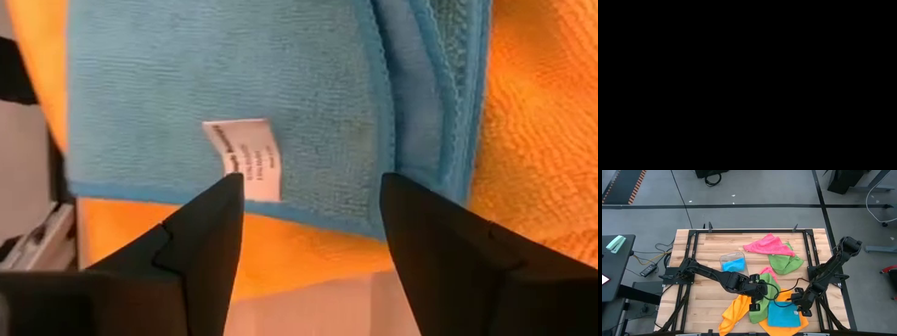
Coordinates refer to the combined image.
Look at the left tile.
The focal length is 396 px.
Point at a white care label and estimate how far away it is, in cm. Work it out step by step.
Position in the image: (242, 157)
Edges: (234, 121), (271, 200)
Size in the image = √((271 − 234)² + (200 − 121)²) = 87 px
Actual size ≈ 2.9 cm
Depth = focal length × actual size ÷ size in the image = 396 × 2.9 ÷ 87 = 13.2 cm
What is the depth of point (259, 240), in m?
0.14
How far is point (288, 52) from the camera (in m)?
0.13
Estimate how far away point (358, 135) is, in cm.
11.9
